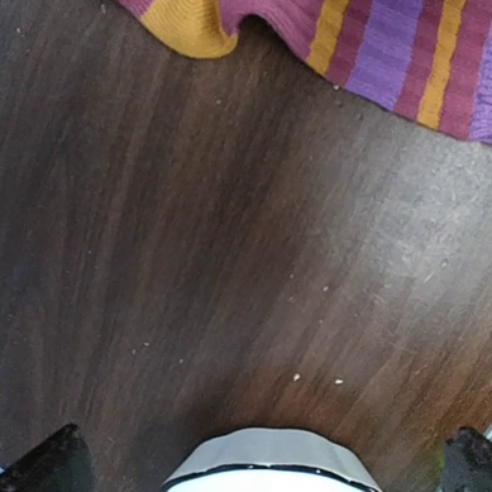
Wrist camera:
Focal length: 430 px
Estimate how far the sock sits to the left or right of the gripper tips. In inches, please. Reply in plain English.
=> Should be 2.3 in to the right.
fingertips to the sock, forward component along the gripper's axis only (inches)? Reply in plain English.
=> About 4.7 in.
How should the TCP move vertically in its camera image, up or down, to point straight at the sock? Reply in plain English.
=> Go up.
